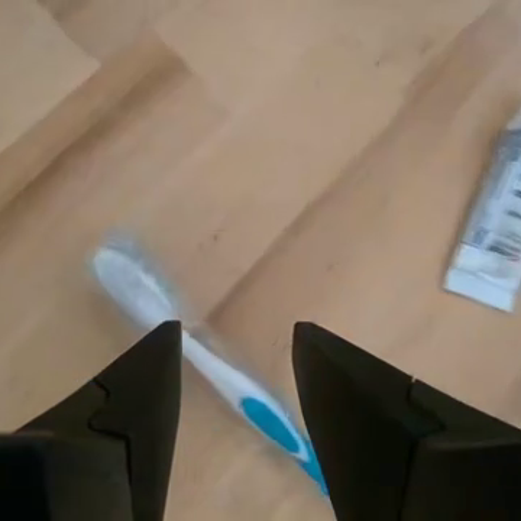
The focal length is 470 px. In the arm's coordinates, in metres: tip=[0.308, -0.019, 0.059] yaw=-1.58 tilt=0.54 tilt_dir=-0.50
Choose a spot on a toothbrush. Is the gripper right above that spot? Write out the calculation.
Toothbrush: pixel (138, 290)
Spot straight below the gripper: (176, 337)
Error right in the picture: about -0.017 m
Error up in the picture: about 0.016 m
Picture right, in the arm's axes = (cos(yaw), sin(yaw)) = (cos(-1.58), sin(-1.58)) = (-0.009, -1.000)
Picture up, in the arm's axes = (-sin(yaw), cos(yaw)) = (1.000, -0.009)
Move = error right * picture right + error up * picture up = -0.017 * (-0.009, -1.000) + 0.016 * (1.000, -0.009) = (0.016, 0.017) m
Target = tip + move = (0.308, -0.019) + (0.016, 0.017) = (0.324, -0.002) m
Distance to move = sqrt(0.016^2 + 0.017^2) = 0.023 m
Lined up (within 0.02 m)? 0.023 >= 0.02, so no
